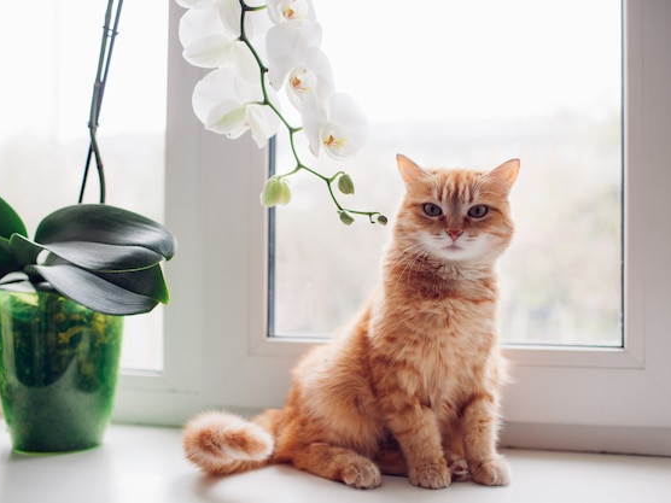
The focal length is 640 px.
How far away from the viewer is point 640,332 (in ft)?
3.45

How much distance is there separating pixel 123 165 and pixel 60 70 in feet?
0.91

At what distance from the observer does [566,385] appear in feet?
3.54

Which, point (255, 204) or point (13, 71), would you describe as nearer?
point (255, 204)

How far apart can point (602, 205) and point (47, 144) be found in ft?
3.77

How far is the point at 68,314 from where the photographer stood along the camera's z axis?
1.01 m

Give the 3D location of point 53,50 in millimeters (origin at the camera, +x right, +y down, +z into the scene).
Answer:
(-616, -441, 1414)

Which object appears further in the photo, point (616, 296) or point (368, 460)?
point (616, 296)

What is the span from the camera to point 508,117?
1.17m

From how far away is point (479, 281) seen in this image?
0.98 meters

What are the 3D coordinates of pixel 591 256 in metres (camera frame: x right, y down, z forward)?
(0.45, 0.01, 1.13)

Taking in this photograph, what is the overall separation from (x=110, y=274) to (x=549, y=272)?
75 centimetres

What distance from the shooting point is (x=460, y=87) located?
1.18m

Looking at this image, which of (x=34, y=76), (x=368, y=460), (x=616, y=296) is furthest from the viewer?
(x=34, y=76)

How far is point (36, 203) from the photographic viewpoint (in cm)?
141

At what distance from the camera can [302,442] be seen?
992mm

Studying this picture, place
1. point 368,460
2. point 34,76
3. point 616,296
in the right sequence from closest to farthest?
point 368,460, point 616,296, point 34,76

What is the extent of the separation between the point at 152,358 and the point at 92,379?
11.1 inches

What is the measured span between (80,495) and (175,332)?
404 mm

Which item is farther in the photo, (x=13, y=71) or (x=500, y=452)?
(x=13, y=71)

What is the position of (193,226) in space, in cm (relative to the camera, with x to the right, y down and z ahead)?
(-27, -5, 123)

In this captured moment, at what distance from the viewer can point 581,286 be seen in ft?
3.73

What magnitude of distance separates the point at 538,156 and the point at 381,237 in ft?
1.06
